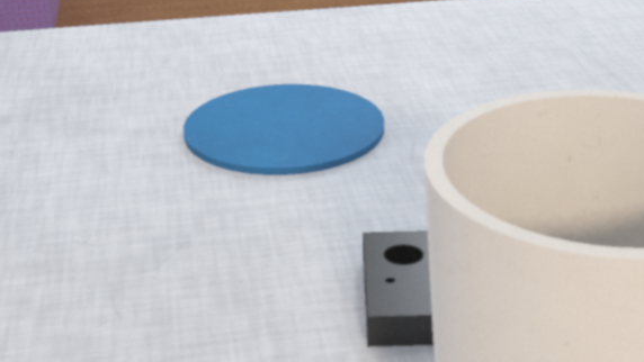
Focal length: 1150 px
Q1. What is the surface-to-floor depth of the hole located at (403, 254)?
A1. 0.8 cm

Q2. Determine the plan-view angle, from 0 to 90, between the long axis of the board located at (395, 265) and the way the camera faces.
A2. 1°

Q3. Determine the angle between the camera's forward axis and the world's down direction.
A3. 63°

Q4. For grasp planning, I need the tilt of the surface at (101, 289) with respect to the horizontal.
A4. 0°

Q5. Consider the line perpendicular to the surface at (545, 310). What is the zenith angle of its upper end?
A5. 87°

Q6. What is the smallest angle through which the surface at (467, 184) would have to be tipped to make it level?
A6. 87°

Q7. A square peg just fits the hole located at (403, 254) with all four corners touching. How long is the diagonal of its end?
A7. 1.6 cm

